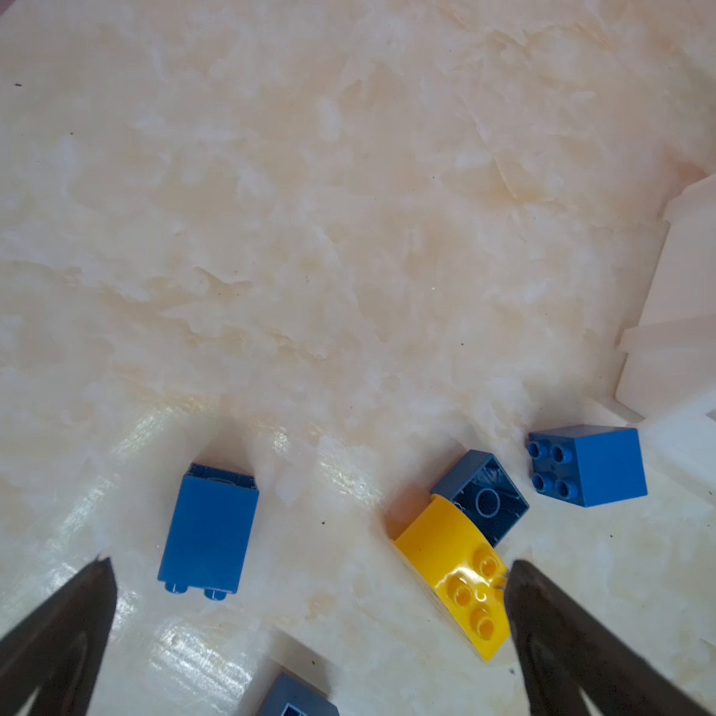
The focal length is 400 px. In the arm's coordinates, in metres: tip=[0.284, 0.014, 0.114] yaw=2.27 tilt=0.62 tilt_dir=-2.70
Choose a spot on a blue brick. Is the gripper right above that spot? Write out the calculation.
Blue brick: at (207, 532)
Where the gripper would land: (266, 489)
Error right in the picture ≈ -0.026 m
Error up in the picture ≈ -0.009 m
Picture right, in the arm's axes = (cos(yaw), sin(yaw)) = (cos(2.27), sin(2.27)) = (-0.644, 0.765)
Picture up, in the arm's axes = (-sin(yaw), cos(yaw)) = (-0.765, -0.644)
Move = error right × picture right + error up × picture up = -0.026 × (-0.644, 0.765) + (-0.009) × (-0.765, -0.644) = (0.024, -0.014) m
Target = tip + move = (0.284, 0.014) + (0.024, -0.014) = (0.308, 0.000) m
Distance to move = √(0.024² + (-0.014)²) = 0.028 m
Lined up (within 0.02 m)? 0.028 ≥ 0.02, so no
